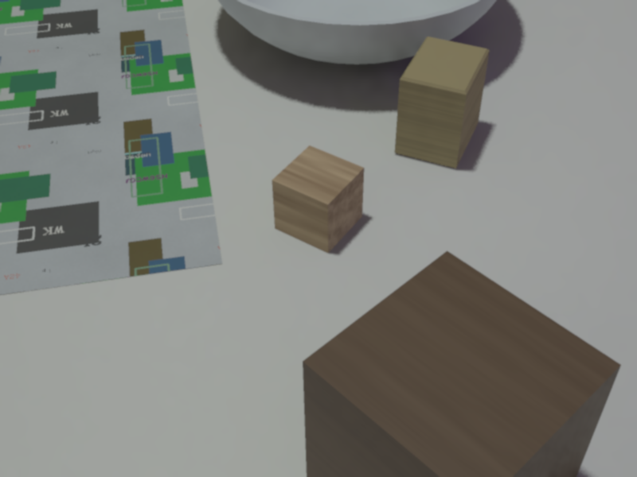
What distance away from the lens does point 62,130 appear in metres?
0.382

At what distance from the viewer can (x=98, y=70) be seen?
1.369 feet

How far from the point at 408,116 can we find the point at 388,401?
6.77 inches

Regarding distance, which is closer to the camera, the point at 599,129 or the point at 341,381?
the point at 341,381

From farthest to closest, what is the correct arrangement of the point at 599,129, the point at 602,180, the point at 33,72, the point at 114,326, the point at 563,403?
the point at 33,72 > the point at 599,129 > the point at 602,180 > the point at 114,326 > the point at 563,403

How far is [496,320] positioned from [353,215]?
11.6 cm

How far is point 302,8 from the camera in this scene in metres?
0.452

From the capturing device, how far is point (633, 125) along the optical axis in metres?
0.382

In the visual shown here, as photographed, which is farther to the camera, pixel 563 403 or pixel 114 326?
pixel 114 326

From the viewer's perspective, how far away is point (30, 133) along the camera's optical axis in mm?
381

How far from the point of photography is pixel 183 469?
25.9 centimetres

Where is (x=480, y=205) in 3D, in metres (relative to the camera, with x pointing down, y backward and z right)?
(-0.014, -0.344, 0.066)

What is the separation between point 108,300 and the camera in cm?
30.8

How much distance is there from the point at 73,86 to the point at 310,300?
180 mm

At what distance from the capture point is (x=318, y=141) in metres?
0.375

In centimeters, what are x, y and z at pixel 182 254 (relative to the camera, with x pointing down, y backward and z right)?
(0.6, -32.5, -5.2)

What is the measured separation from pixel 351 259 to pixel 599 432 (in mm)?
109
